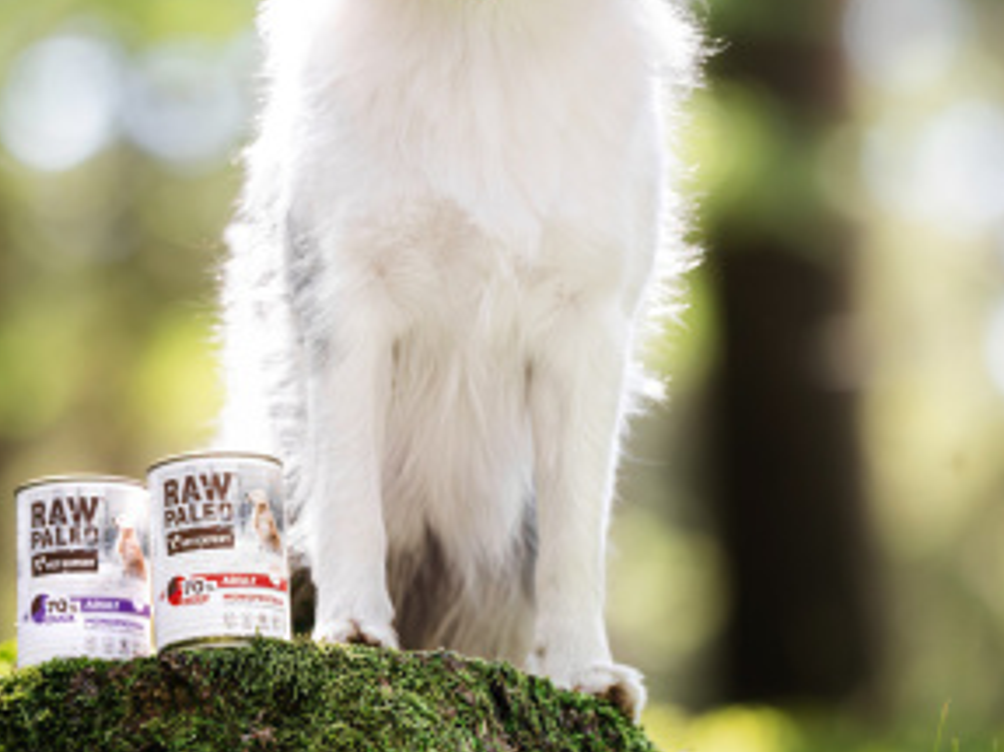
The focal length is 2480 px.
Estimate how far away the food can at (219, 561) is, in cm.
450.8
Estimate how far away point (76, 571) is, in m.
4.648
